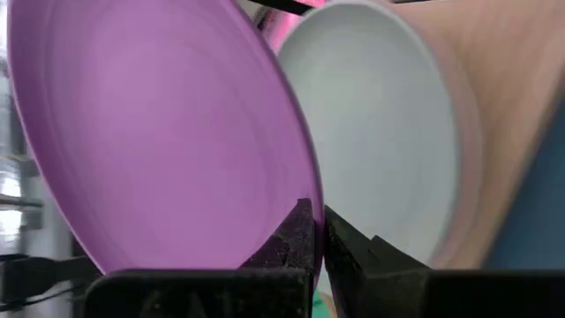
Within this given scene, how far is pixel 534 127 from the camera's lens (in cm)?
13.3

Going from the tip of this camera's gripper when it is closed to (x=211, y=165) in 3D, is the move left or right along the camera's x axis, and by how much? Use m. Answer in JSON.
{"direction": "left", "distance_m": 0.049}

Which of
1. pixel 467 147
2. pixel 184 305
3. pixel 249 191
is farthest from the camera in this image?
pixel 249 191

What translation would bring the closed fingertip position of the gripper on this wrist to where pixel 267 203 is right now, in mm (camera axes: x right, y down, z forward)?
(-18, 2, 26)

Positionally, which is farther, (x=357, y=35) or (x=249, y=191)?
(x=357, y=35)

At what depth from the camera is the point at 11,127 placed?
11.280 feet

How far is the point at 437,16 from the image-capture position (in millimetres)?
170

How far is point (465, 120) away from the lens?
0.116 metres

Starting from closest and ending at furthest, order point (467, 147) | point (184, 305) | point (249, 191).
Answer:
point (184, 305) → point (467, 147) → point (249, 191)

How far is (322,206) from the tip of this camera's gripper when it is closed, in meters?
0.017

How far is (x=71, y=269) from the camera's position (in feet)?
1.771

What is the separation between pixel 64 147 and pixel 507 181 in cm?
26.1

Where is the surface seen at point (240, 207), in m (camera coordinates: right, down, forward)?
(-0.022, 0.024, 0.147)

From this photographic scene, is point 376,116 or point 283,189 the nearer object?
point 283,189

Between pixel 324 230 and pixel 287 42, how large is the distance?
0.172 m

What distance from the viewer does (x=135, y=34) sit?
0.451 ft

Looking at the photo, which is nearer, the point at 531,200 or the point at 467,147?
the point at 467,147

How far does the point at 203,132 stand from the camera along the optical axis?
14.7 centimetres

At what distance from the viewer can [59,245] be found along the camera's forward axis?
11.334 feet

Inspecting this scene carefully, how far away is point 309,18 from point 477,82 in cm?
10.7

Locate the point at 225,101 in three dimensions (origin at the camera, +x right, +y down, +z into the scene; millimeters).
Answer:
(-27, -27, 131)

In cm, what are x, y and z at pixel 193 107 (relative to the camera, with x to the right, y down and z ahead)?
(-4.5, -2.7, 14.4)

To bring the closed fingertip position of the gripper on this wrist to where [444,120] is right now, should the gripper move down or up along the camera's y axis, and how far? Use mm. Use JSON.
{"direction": "up", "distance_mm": 36}

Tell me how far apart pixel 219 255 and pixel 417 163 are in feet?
0.391

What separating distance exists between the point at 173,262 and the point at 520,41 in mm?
222

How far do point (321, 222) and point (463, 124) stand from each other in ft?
0.248

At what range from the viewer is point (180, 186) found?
166mm
